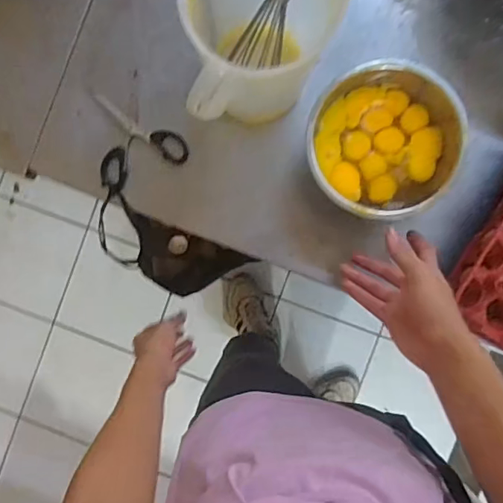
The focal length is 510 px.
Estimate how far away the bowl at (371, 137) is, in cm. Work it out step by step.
Edges: (387, 59), (387, 223)
Physical span across the view ≈ 19.2 cm
Span in pixels = 223 − 59 = 164 px
Depth = focal length × physical span / span in pixels = 510 × 19.2 / 164 = 59.7 cm
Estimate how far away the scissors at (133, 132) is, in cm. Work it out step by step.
Edges: (94, 101), (189, 148)
Physical span across the view ≈ 13.8 cm
Span in pixels = √((189 − 94)² + (148 − 101)²) = 106 px
Depth = focal length × physical span / span in pixels = 510 × 13.8 / 106 = 66.4 cm
